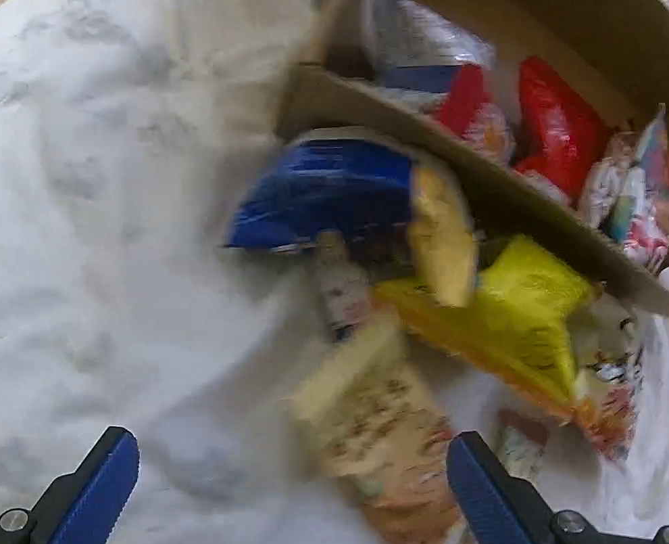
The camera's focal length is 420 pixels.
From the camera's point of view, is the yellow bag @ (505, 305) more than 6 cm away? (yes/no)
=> yes
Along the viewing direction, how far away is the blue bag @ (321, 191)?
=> The blue bag @ (321, 191) sits about 0.145 m away.
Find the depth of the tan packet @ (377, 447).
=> Roughly 0.149 m.
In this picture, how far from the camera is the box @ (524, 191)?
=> That's 0.145 m.
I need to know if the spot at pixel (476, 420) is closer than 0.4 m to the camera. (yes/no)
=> yes
